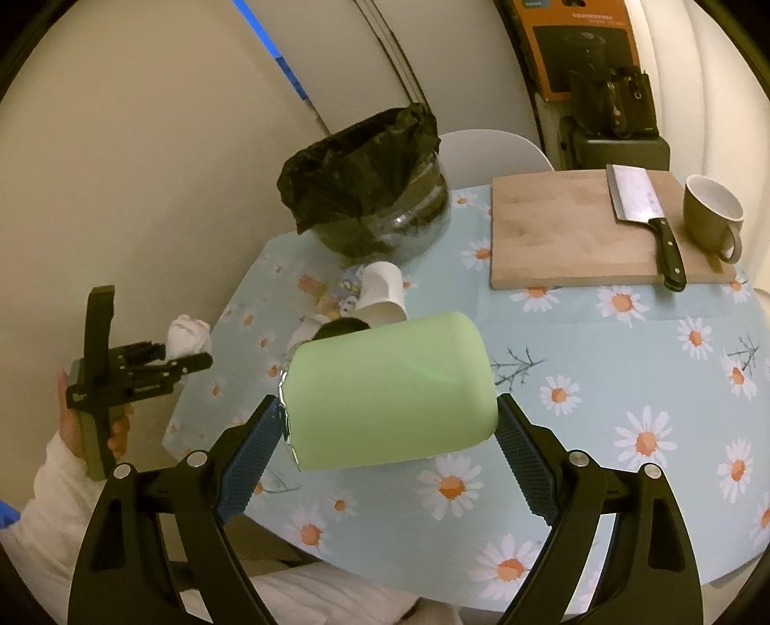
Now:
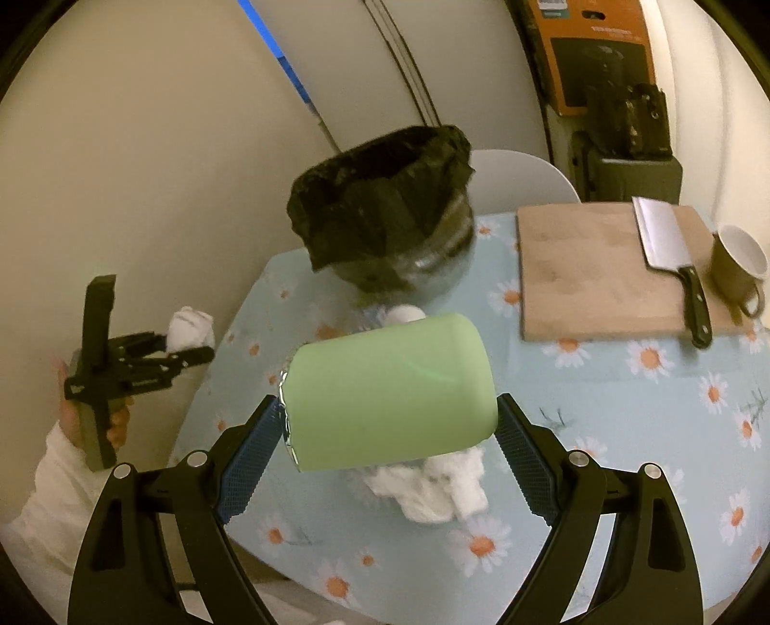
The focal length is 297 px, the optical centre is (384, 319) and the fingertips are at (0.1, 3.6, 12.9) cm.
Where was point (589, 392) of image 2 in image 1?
[558, 333]
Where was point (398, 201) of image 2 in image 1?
[366, 164]
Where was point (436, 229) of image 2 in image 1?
[405, 190]
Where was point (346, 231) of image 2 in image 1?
[324, 194]
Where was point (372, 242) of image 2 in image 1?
[347, 203]
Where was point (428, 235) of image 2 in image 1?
[398, 196]
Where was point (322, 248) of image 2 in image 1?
[305, 213]
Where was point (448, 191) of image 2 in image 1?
[414, 156]
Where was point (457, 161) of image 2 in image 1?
[422, 130]
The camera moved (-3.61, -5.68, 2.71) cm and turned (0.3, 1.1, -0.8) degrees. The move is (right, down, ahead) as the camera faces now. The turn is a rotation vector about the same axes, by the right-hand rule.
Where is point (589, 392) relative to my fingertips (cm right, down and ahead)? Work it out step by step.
Same point in image 1: (558, 333)
Lens distortion: too large to triangulate
Depth ≈ 24.4 cm
Right of the camera ≈ 21.0 cm
Down from the camera ≈ 7.4 cm
From the fingertips = (right, down, depth) − fingertips = (21.0, 7.4, 24.4) − (0.1, 3.6, 12.9) = (20.9, 3.8, 11.5) cm
Is that point where the fingertips would close? no
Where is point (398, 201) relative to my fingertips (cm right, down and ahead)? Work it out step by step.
Same point in image 1: (366, 164)
Lens distortion: large, but it has little effect on this depth
Corrected for the turn = (366, 164) rotated by (-0.3, -1.1, 0.8) degrees = (362, 166)
Parallax in x = 362 − 398 = -36 px
Pixels from centre = 362 − 384 = -22 px
Depth = (focal length × move right − pixels from centre × move ahead) / parallax = (297 × (-3.61) − (-22) × 2.71) / (-36) = (-1072.17 − (-59.62)) / (-36) = -1012.55 / (-36) = 28.1 cm
Right of the camera ≈ 1.4 cm
Down from the camera ≈ -11.9 cm
From the fingertips = (right, down, depth) − fingertips = (1.4, -11.9, 28.1) − (0.1, 3.6, 12.9) = (1.3, -15.5, 15.2) cm
Is that point where the fingertips would close? no
